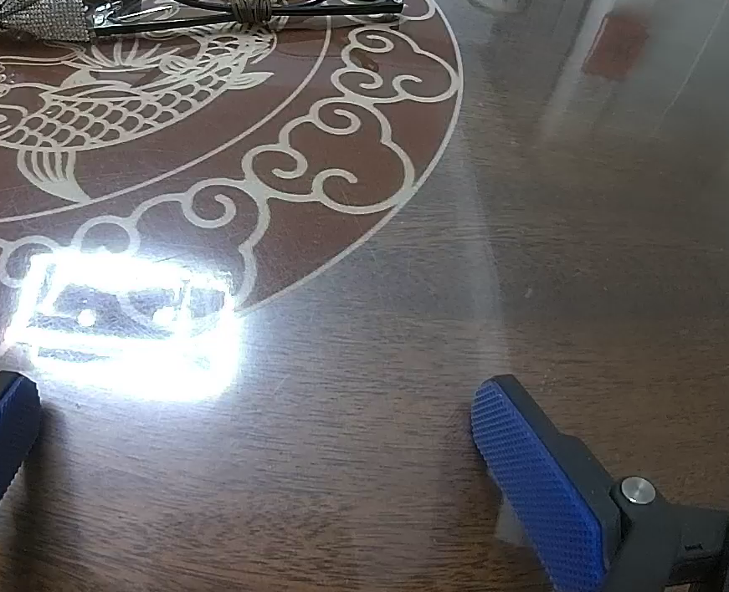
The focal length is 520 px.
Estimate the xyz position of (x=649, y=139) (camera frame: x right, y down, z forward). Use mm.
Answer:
(128, -61, 193)

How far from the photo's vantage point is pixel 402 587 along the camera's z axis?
10.0cm

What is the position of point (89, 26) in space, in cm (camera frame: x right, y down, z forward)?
(-10.4, -10.5, 16.0)

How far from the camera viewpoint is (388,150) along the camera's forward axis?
159mm

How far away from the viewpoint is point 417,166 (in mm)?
158

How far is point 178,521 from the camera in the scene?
0.098 m

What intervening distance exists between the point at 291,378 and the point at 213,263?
0.037m

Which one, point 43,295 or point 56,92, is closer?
point 43,295

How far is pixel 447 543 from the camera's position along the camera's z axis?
106mm

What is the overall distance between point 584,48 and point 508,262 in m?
0.151

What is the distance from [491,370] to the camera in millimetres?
129

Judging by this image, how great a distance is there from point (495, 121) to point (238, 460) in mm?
142

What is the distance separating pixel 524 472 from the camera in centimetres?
9.5

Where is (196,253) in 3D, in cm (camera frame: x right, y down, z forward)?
(-4.4, -1.1, 12.9)

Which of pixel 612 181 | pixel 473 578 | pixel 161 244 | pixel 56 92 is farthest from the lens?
pixel 612 181

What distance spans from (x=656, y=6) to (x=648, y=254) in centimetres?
25.2

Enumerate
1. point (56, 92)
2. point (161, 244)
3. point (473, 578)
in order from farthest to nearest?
point (56, 92), point (161, 244), point (473, 578)

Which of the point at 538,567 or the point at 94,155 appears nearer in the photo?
the point at 538,567

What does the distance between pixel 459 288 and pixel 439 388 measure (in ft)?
0.096

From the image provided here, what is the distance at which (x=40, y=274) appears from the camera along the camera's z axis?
0.117m

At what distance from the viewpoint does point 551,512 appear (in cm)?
8.2

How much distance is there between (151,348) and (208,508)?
0.041 m

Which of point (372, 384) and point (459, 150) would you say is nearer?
point (372, 384)
